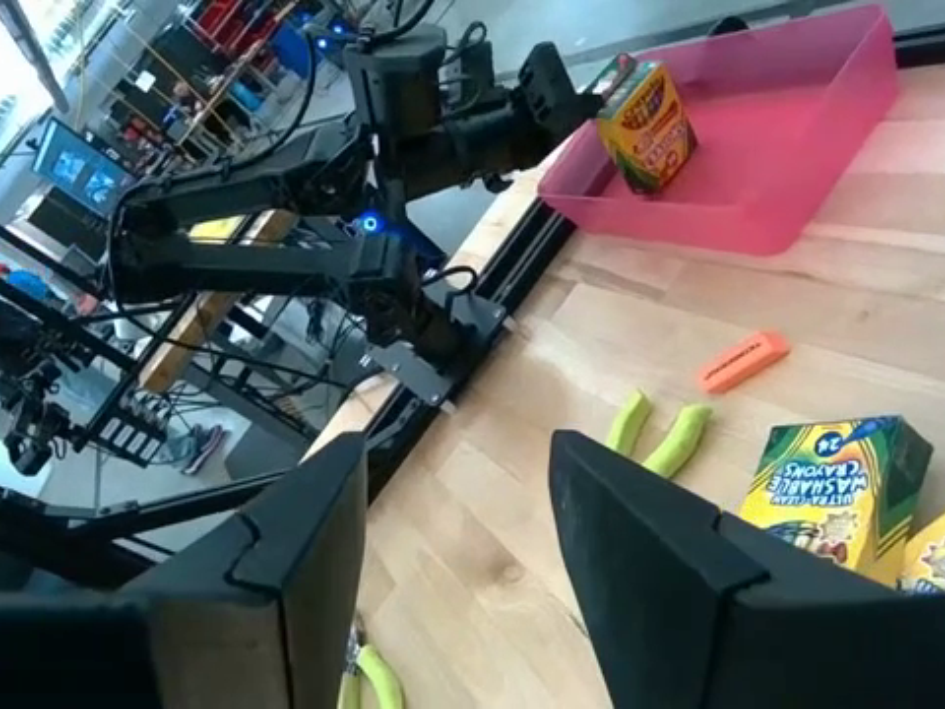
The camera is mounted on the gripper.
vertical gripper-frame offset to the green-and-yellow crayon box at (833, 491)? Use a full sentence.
According to the wrist camera, the green-and-yellow crayon box at (833, 491) sits relative to the claw's center line at 12 cm down.

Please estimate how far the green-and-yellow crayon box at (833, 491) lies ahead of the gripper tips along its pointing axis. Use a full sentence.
Depth-wise, along the approach, the green-and-yellow crayon box at (833, 491) lies in front of the fingers by 17 cm.

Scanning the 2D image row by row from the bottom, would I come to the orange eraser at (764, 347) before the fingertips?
No.

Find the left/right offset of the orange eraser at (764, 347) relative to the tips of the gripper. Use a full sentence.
To line the gripper up with the orange eraser at (764, 347), it needs to move 23 cm to the right.

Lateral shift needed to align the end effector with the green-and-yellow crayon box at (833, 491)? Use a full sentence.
Taken left-right from the claw, the green-and-yellow crayon box at (833, 491) is located 20 cm to the right.

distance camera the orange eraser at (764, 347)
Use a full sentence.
In camera coordinates, the orange eraser at (764, 347) has a depth of 42 cm.

